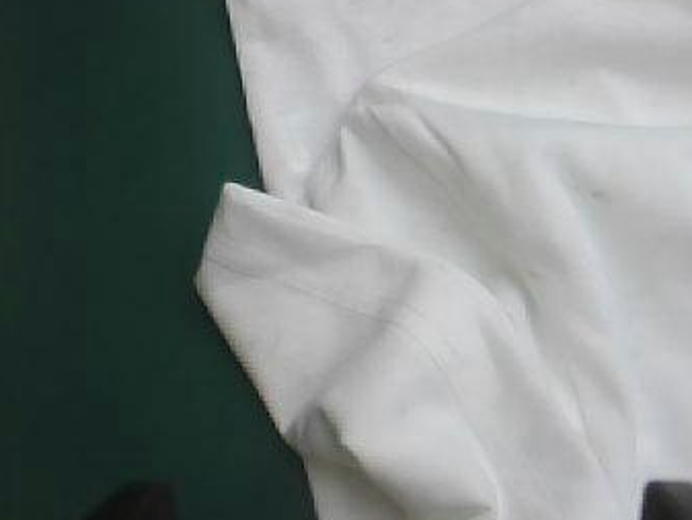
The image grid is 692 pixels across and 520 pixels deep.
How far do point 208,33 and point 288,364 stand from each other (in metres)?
0.11

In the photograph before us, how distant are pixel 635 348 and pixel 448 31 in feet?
0.38

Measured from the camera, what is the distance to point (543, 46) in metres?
0.32

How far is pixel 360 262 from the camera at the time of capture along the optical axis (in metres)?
0.29

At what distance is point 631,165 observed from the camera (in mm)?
302

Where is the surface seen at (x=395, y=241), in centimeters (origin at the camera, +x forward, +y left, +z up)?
(29.7, -1.4, 0.5)

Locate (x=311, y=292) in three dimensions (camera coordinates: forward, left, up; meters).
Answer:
(0.289, 0.010, -0.009)

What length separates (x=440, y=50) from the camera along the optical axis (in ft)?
1.04

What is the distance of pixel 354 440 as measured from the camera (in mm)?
271

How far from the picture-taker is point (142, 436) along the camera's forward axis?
0.921 ft

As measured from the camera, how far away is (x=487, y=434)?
10.96 inches

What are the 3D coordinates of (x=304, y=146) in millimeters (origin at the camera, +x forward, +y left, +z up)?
(306, 12, 34)

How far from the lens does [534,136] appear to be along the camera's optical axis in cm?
30.6

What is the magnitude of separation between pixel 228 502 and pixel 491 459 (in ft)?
0.24

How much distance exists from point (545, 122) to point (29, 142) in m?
0.15

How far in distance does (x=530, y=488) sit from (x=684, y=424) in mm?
47

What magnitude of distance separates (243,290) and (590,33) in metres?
0.14

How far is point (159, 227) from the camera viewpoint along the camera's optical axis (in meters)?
0.30
